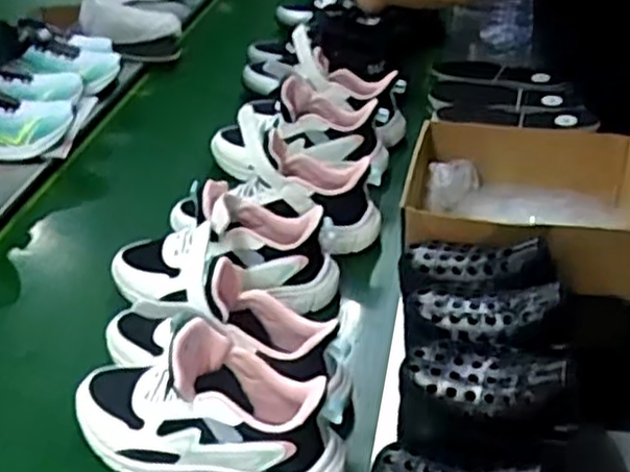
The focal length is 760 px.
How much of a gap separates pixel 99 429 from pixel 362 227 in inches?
16.02

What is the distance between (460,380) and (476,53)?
3.333ft

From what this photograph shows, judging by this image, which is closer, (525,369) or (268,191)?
(525,369)

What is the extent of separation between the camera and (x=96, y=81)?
4.189ft

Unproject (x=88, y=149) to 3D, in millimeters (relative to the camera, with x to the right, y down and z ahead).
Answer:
(-382, -146, 1268)

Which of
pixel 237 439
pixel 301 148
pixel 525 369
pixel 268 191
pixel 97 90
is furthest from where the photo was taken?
pixel 97 90

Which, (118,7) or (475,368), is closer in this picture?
(475,368)

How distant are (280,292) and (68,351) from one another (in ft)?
0.843

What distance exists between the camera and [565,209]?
94.9 cm

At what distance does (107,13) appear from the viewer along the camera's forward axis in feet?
4.631

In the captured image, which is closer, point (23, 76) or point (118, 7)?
point (23, 76)

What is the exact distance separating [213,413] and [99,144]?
0.743m

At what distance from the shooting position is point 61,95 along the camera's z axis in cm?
118.2

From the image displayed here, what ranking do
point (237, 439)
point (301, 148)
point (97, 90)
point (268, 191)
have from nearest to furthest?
1. point (237, 439)
2. point (268, 191)
3. point (301, 148)
4. point (97, 90)

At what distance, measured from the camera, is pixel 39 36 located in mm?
1266

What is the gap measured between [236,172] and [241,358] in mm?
459

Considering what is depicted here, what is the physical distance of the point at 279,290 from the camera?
2.880 ft

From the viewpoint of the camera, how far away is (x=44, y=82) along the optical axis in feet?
3.899

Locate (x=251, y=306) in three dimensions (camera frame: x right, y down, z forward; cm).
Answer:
(-6.5, 7.2, 78.6)

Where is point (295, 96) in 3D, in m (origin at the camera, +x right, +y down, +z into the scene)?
(-0.028, -0.201, 1.087)

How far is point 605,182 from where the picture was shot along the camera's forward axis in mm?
1039

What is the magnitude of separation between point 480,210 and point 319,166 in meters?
0.211

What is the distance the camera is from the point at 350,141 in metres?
1.081
